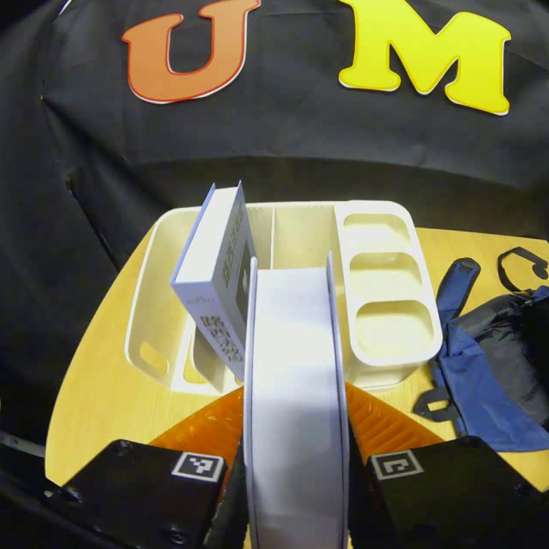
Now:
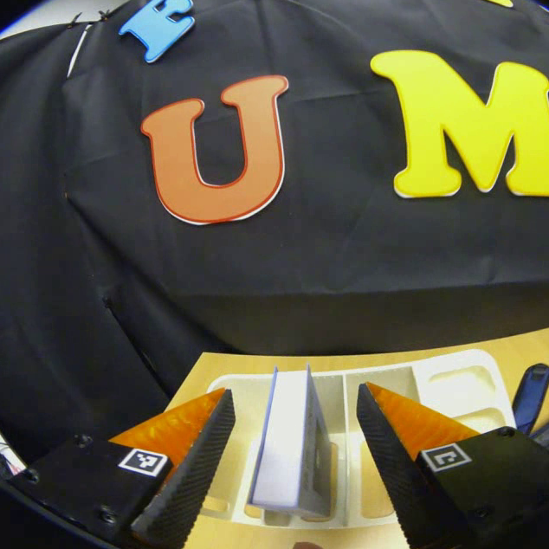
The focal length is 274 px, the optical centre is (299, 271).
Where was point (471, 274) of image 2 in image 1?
[402, 159]
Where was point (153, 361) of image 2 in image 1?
[108, 238]
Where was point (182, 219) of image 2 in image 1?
[147, 100]
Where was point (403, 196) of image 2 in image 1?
[346, 86]
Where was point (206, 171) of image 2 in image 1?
[175, 63]
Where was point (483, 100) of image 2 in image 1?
[434, 30]
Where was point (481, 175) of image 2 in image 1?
[420, 80]
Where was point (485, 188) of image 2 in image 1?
[423, 91]
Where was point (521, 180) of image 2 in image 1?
[460, 92]
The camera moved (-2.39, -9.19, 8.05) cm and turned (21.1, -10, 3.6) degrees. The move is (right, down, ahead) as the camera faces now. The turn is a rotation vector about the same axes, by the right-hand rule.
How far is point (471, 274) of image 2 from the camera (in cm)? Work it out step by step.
Match in image 1: (402, 159)
Lens distortion: too large to triangulate
Depth by eye: about 41.4 cm
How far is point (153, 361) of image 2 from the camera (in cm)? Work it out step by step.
Match in image 1: (108, 238)
Lens distortion: too large to triangulate
Depth by eye: about 69.7 cm
